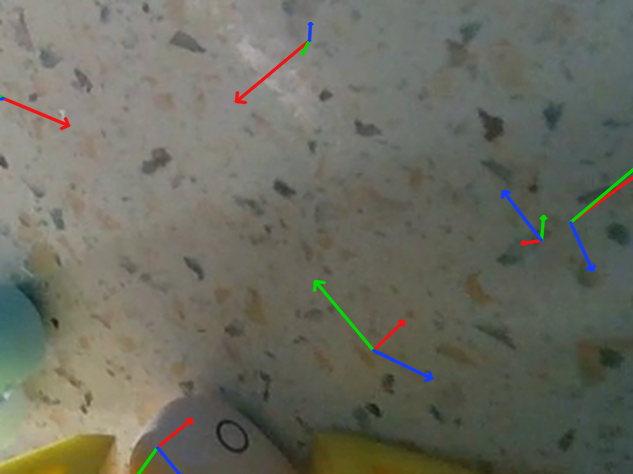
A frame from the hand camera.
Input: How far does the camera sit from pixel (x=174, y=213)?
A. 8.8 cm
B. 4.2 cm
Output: A
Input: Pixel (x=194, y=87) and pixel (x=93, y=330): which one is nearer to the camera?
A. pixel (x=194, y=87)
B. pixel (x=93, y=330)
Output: A
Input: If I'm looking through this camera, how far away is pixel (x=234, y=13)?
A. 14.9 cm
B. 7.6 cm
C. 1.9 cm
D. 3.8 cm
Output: B
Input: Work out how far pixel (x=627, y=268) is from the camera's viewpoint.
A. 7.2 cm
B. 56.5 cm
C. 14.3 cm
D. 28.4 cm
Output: A
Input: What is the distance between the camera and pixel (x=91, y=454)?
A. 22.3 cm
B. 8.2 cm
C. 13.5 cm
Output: B
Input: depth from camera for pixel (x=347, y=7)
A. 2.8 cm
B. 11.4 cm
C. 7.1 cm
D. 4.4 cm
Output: C
